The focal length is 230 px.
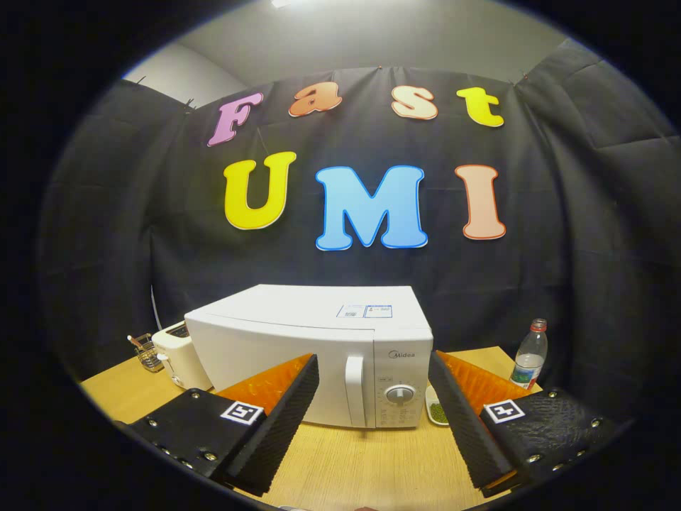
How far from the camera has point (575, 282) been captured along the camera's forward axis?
0.402 m

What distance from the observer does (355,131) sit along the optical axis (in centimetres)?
72.5

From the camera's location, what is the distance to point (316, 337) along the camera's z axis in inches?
10.34

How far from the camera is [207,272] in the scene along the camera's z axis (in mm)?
818

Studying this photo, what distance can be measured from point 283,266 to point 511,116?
1.113 m

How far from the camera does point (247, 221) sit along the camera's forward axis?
79.3 centimetres

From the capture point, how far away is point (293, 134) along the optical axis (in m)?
0.776

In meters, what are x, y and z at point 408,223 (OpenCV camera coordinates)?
(0.204, -0.115, 0.683)

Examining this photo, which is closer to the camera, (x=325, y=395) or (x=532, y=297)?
(x=325, y=395)

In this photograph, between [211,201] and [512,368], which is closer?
[512,368]

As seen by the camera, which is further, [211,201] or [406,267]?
[211,201]

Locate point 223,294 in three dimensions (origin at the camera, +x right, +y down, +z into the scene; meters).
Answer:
(-0.456, 0.162, 0.808)

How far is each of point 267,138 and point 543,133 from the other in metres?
1.087

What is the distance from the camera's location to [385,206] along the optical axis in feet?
2.286

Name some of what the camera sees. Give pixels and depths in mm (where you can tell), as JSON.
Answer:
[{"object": "round dial", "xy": [401, 394], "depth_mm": 242}, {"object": "white toaster", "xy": [177, 357]}, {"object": "vertical white handle", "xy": [356, 381], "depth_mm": 239}, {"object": "wooden desk", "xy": [356, 461]}, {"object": "clear plastic bottle", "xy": [530, 354]}, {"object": "small wire holder", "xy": [145, 351]}]

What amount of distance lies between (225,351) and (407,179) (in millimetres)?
705

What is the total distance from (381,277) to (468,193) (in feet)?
1.385

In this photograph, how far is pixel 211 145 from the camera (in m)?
0.840
